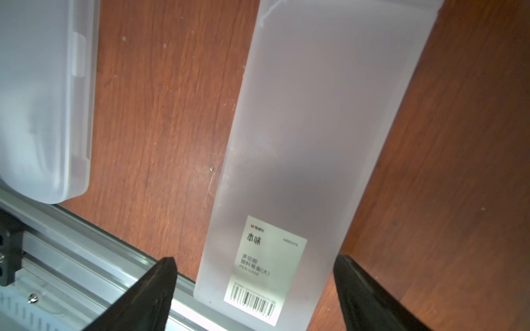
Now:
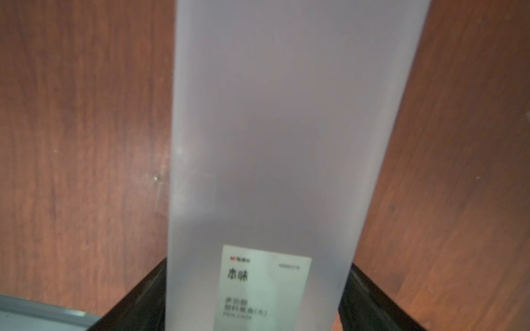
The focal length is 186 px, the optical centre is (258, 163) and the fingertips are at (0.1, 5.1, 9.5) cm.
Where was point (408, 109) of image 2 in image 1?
[410, 140]
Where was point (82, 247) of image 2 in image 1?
[158, 209]
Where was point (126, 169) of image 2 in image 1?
[193, 160]
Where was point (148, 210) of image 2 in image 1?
[203, 191]
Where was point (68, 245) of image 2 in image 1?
[150, 206]
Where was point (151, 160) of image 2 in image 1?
[210, 156]
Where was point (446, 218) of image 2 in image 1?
[450, 241]
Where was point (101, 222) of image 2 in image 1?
[172, 194]
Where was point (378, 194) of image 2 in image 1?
[380, 208]
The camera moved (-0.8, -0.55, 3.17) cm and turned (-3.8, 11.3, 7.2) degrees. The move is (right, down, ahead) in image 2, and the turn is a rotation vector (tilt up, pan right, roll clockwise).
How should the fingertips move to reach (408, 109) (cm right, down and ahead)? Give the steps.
In image 1: (410, 140)
Lens distortion: small
Without the rotation = (410, 140) rotated by (3.8, -11.3, -7.2) degrees = (354, 116)
Parallax in x = 354 - 408 = -54 px
Pixels from centre = 354 - 258 = 96 px
Depth = (focal length × move right - pixels from centre × move ahead) / parallax = (186 × (-0.8) - 96 × 3.17) / (-54) = (-148.8 - 304.32) / (-54) = -453.12 / (-54) = 8.4 cm
Right of the camera = (x - centre x) × depth / focal length = (408 - 258) × 8.4 / 186 = 6.8 cm
Down from the camera = (y - centre y) × depth / focal length = (109 - 163) × 8.4 / 186 = -2.4 cm
Offset = (right, down, depth) - fingertips = (6.8, -2.4, 8.4) - (0.1, 5.1, 9.5) = (6.7, -7.5, -1.1) cm
Between the fingers? no
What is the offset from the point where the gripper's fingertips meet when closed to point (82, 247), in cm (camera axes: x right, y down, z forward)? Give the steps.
In image 1: (158, 209)
Lens distortion: small
Without the rotation = (158, 209) rotated by (3.8, -11.3, -7.2) degrees = (114, 217)
Parallax in x = 114 - 82 = 32 px
Pixels from centre = 114 - 258 = -144 px
Depth = (focal length × move right - pixels from centre × move ahead) / parallax = (186 × (-0.8) - (-144) × 3.17) / 32 = (-148.8 - (-456.48)) / 32 = 307.68 / 32 = 9.6 cm
Right of the camera ≈ -9.1 cm
Down from the camera ≈ 4.1 cm
Offset = (right, down, depth) - fingertips = (-9.1, 4.1, 9.6) - (0.1, 5.1, 9.5) = (-9.2, -1.0, 0.1) cm
Between the fingers? no
